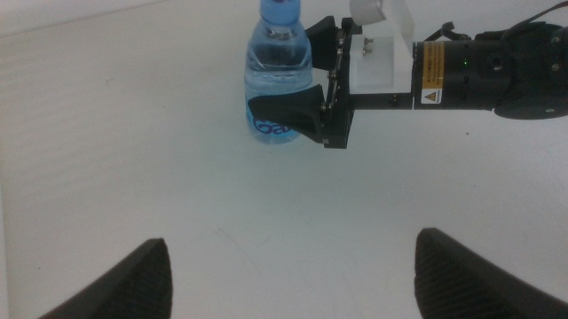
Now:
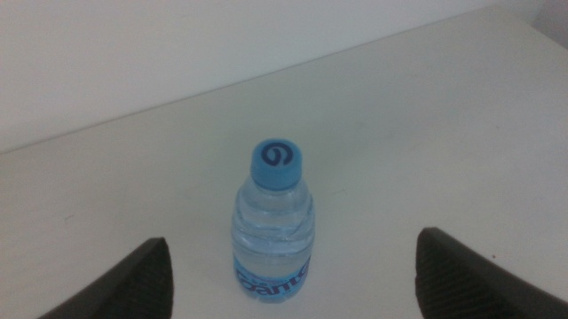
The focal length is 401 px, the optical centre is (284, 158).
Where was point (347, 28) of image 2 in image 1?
out of view
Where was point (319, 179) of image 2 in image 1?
hidden
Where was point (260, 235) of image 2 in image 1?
[266, 71]
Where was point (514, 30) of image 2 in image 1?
out of view
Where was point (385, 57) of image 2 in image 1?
out of view
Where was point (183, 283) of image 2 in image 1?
[198, 130]
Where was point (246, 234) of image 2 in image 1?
[255, 71]
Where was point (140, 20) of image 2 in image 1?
out of view
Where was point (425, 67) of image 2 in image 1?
out of view
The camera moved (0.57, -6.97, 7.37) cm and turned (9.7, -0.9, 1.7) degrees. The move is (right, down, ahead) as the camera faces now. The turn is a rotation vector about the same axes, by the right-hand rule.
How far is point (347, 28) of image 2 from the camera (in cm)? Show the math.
Same point in image 1: out of view, so can't triangulate
Depth ≈ 56.6 cm
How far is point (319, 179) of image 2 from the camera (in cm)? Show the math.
Same point in image 1: hidden, so can't triangulate
Depth ≈ 47.1 cm
